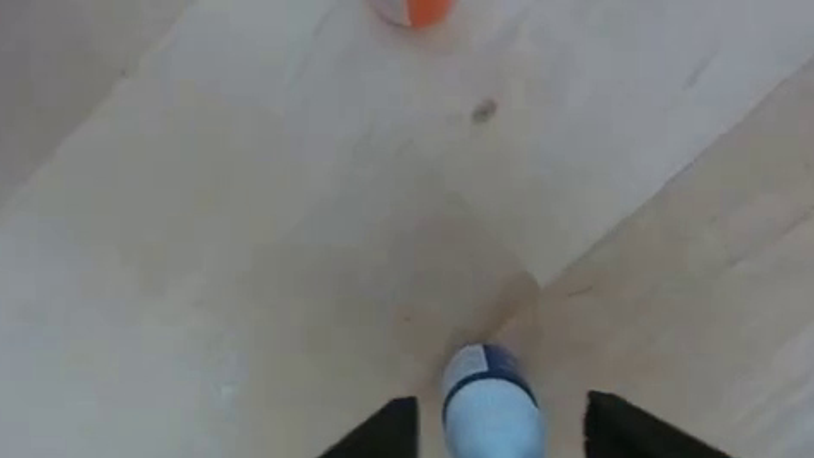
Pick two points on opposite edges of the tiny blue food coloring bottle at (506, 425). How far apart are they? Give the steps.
Actual size ≈ 1.9 cm
Edge pixels: (443, 425), (545, 425)
Size in pixels = 545 - 443 = 102 px
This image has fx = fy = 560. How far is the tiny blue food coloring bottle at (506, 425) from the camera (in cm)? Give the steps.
Depth = focal length · actual size / size in pixels = 560 · 1.9 / 102 = 10.4 cm
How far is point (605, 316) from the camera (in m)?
0.129
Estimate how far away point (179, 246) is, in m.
0.125
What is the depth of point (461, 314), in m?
0.129
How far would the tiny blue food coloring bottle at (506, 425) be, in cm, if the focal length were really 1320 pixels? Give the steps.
Depth = focal length · actual size / size in pixels = 1320 · 1.9 / 102 = 24.6 cm
